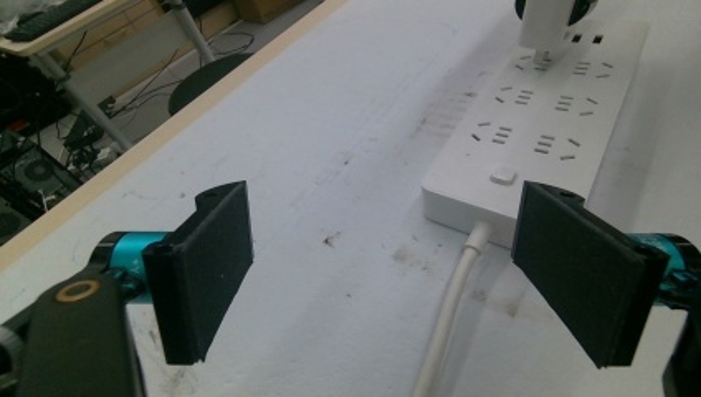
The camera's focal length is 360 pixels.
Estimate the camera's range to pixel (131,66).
155.8 cm
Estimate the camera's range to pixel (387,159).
28.2 cm
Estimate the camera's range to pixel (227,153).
34.3 cm
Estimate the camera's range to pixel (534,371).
16.6 cm
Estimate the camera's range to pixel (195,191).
31.7 cm
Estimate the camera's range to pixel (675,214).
19.9 cm
